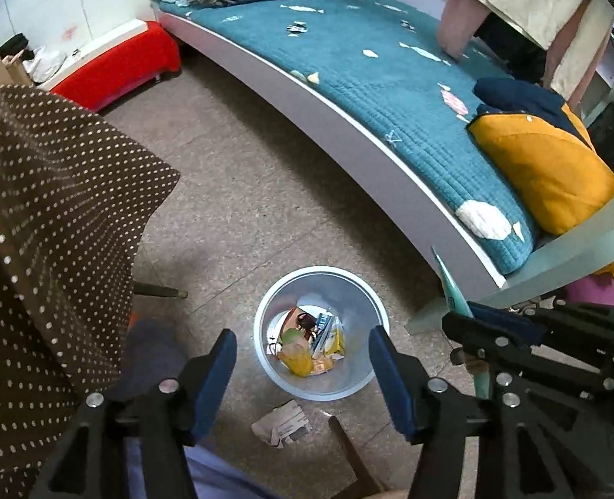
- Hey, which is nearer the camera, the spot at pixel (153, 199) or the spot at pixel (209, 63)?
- The spot at pixel (153, 199)
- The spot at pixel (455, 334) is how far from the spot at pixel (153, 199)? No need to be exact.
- 40 cm
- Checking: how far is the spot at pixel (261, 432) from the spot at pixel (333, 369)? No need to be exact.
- 26 cm
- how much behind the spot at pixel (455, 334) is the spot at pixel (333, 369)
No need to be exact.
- 50 cm
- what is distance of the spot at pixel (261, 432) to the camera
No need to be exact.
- 57 cm
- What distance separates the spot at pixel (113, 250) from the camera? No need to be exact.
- 27 cm
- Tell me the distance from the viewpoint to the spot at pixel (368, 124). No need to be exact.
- 45 cm
